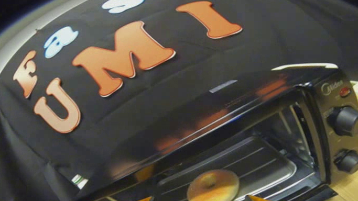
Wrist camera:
### I'd like to know the distance between pixel [138, 102] and the bagel at pixel [213, 189].
about 666 mm

### I'd like to know the distance between pixel [306, 50] and pixel [160, 81].
about 755 mm

### I'd like to know the distance between pixel [105, 105] and pixel [86, 70].
about 237 mm

